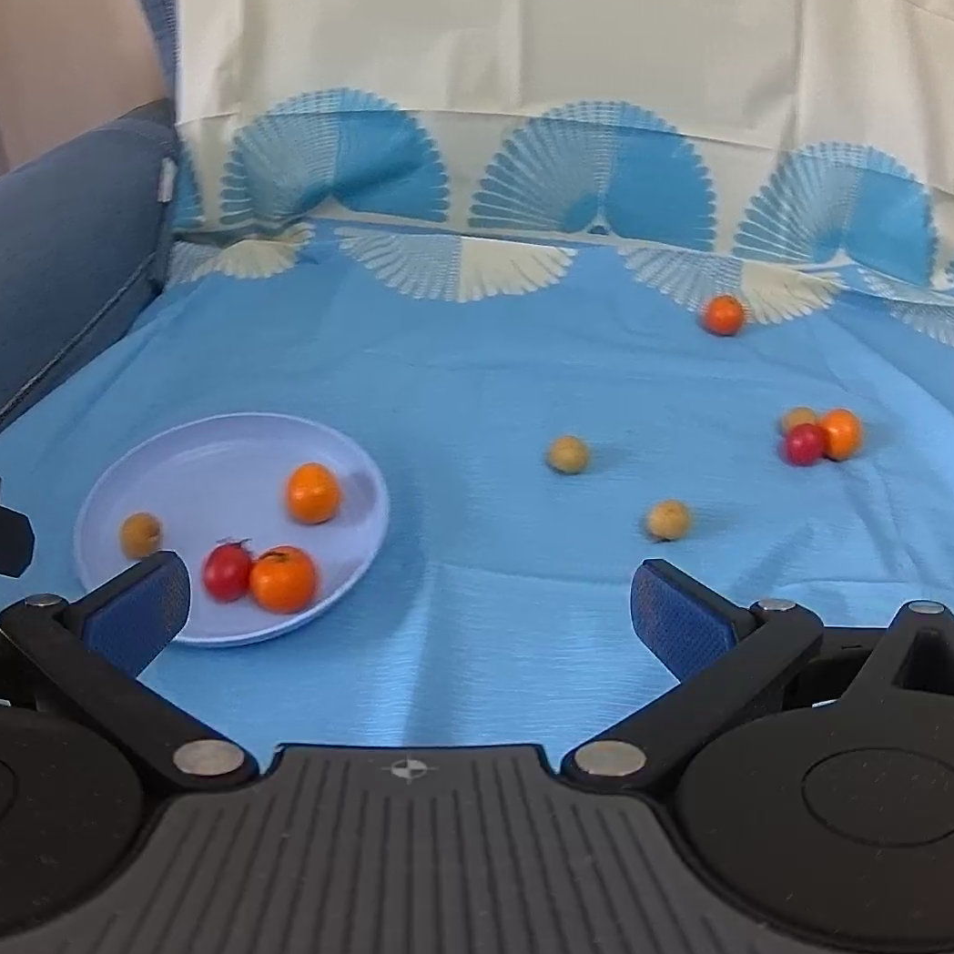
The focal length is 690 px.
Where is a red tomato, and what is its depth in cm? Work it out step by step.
Pixel: (228, 564)
Endpoints: (221, 602), (231, 541)
Apparent span = sqrt((231 - 221)^2 + (602 - 541)^2) = 62 px
Actual span: about 3.5 cm
Depth = focal length * actual span / apparent span = 690 * 3.5 / 62 = 39.0 cm
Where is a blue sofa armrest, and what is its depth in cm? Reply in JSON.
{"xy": [26, 277], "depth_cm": 50.5}
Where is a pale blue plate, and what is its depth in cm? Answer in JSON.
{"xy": [214, 479], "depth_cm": 44.7}
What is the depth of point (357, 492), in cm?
42.8
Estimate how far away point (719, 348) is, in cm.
55.6
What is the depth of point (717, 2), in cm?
57.7
